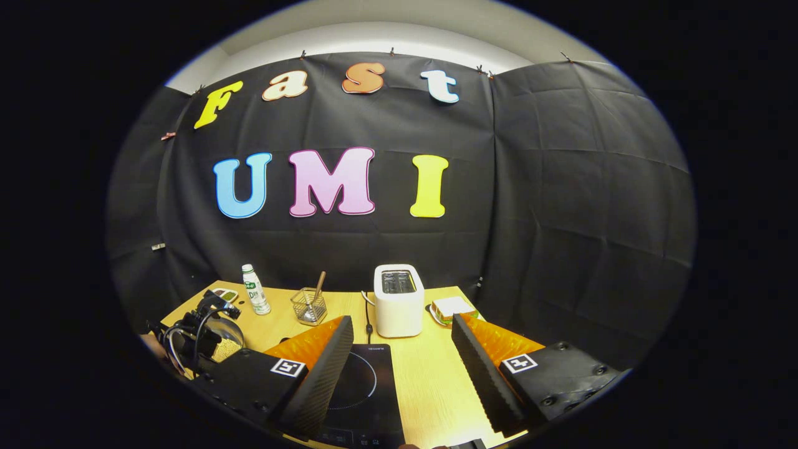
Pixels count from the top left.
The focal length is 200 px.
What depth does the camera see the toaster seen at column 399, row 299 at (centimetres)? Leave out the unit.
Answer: 46.3
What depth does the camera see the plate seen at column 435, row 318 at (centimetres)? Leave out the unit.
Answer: 57.0
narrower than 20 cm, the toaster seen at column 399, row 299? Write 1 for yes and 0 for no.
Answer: 1
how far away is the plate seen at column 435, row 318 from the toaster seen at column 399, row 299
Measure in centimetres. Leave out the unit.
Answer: 20.0
